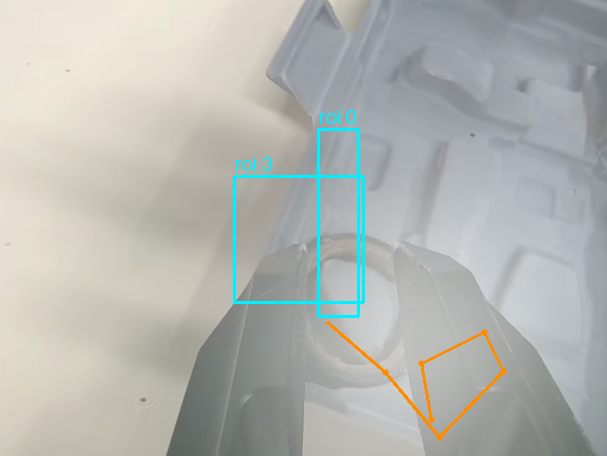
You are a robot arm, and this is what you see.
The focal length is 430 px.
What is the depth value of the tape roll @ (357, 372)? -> About 11.0 cm.
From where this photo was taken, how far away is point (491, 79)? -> About 16.1 cm.
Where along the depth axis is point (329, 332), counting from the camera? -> About 11.9 cm.
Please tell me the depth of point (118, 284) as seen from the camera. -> About 12.9 cm.
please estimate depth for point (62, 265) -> About 13.0 cm.
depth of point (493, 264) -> About 13.7 cm.
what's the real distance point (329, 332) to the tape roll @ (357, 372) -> About 1.4 cm.
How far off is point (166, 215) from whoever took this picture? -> About 14.0 cm.
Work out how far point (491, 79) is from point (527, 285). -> About 7.9 cm.
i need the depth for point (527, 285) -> About 13.5 cm.
